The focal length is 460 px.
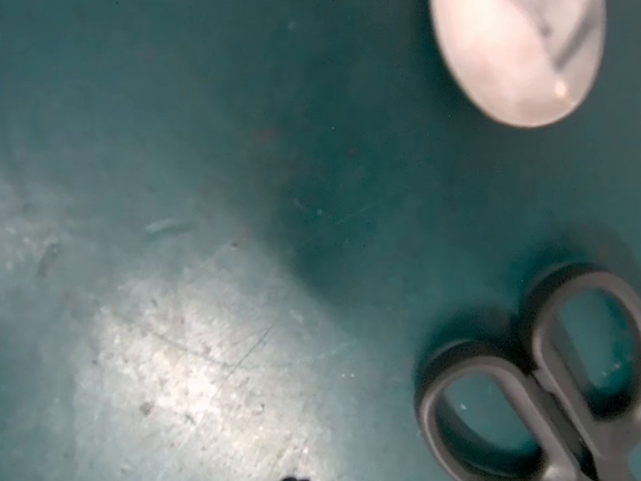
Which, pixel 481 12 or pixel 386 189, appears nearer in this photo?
pixel 481 12

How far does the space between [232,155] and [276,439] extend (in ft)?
0.247

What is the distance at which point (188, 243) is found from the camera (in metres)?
0.118

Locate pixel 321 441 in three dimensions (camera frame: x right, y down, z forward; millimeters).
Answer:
(1, 55, 136)

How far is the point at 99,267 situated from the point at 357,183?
6.4 cm

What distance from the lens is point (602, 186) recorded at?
0.115 meters

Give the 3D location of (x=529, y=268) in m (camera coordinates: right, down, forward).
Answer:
(0.059, 0.007, 0.122)

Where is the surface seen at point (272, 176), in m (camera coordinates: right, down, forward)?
(-0.010, -0.014, 0.113)

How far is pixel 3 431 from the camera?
0.432 feet

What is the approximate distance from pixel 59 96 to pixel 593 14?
11.3cm

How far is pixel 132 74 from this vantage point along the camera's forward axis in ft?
0.349

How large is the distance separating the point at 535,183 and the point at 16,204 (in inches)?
4.82

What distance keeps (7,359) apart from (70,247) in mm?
32

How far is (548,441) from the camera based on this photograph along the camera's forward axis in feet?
0.418

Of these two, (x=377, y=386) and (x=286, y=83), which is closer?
(x=286, y=83)

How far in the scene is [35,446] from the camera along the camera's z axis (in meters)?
0.133

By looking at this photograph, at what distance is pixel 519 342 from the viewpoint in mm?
128

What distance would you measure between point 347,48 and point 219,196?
4.3 cm

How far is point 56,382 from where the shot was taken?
0.128 meters

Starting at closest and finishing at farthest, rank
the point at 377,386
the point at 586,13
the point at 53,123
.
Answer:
the point at 586,13 → the point at 53,123 → the point at 377,386

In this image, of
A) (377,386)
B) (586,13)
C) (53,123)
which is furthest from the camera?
(377,386)

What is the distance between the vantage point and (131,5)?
102 mm
